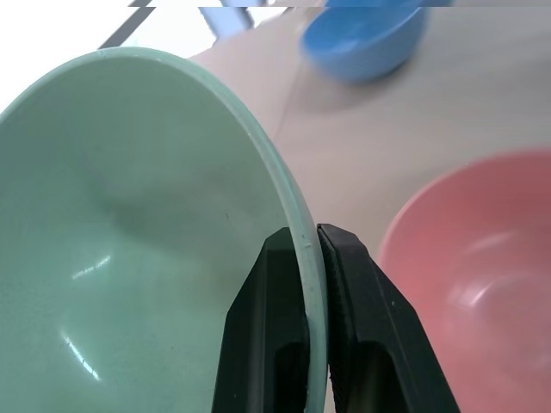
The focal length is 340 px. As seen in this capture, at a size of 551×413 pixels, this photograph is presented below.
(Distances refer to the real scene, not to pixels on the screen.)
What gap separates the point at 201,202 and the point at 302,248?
63 mm

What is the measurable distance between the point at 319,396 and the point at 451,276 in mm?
167

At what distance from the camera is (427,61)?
33.4cm

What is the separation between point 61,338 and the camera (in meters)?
0.139

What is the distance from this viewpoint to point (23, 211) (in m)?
0.128

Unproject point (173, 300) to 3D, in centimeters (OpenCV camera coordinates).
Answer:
(-4.0, 3.7, 13.4)

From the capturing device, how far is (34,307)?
13.7 centimetres

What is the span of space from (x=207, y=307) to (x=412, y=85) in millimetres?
295

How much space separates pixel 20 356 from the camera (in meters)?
0.134

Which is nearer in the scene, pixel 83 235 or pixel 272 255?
pixel 272 255

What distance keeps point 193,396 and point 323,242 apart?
0.087 m

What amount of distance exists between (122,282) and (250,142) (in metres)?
0.091

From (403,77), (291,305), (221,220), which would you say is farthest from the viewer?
(403,77)

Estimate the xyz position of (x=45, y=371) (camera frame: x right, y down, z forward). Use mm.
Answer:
(-92, 65, 134)

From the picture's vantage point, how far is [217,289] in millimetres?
125

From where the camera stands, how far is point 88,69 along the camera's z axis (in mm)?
90

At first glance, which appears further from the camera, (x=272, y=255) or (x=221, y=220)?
(x=221, y=220)

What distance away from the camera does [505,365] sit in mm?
165

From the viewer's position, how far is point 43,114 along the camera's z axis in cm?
10.7

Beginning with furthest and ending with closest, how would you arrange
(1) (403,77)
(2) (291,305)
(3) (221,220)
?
(1) (403,77), (3) (221,220), (2) (291,305)

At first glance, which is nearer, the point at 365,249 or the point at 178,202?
the point at 365,249

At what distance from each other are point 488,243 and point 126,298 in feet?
0.647

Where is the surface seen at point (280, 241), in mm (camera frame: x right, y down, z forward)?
(1, 7, 75)
